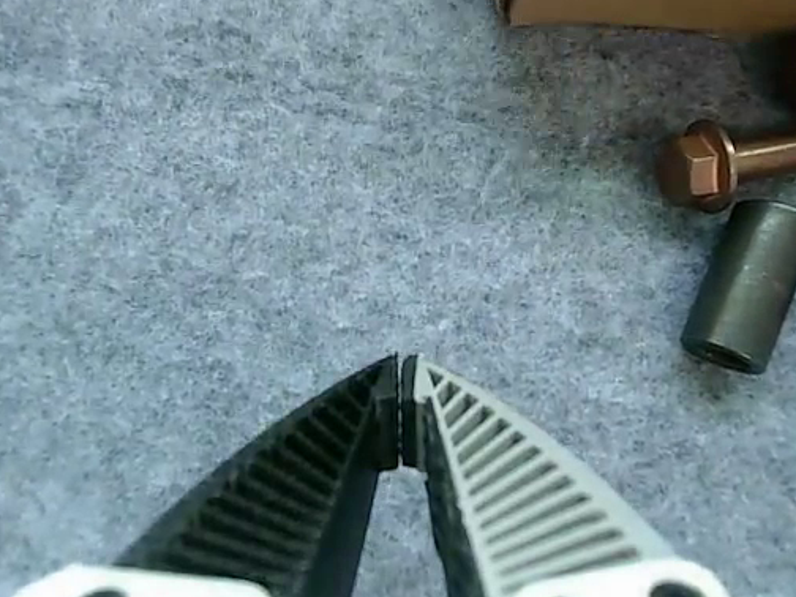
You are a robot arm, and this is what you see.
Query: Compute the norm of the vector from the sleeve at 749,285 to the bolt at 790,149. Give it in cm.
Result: Approx. 3.2 cm.
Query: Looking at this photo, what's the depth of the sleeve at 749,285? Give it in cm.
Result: Approx. 14.0 cm.
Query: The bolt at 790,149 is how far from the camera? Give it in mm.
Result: Approx. 150 mm.
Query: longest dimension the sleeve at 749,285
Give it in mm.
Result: Approx. 34 mm.
